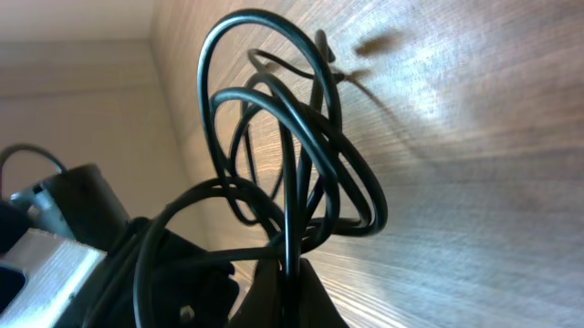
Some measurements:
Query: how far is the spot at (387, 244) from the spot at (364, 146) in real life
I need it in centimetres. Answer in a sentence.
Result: Measured point to point, the spot at (364, 146) and the spot at (387, 244) are 7.9 cm apart.
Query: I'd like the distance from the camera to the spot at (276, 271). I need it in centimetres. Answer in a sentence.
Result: Measured from the camera, the spot at (276, 271) is 8.0 cm away.
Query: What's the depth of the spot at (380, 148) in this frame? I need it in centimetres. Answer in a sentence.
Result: The spot at (380, 148) lies at roughly 21.2 cm from the camera.
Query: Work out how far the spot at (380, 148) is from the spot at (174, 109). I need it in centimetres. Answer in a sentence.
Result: The vector from the spot at (380, 148) to the spot at (174, 109) has a length of 59.9 cm.
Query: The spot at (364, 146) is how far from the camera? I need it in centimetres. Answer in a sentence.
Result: In this image, the depth of the spot at (364, 146) is roughly 22.4 cm.
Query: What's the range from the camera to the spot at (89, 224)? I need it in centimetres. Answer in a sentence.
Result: The spot at (89, 224) has a depth from the camera of 18.9 cm.
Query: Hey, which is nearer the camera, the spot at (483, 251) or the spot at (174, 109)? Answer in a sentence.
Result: Comparing the spot at (483, 251) and the spot at (174, 109), the smaller distance from the camera belongs to the spot at (483, 251).
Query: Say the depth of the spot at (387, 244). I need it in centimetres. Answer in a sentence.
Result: The depth of the spot at (387, 244) is 23.0 cm.
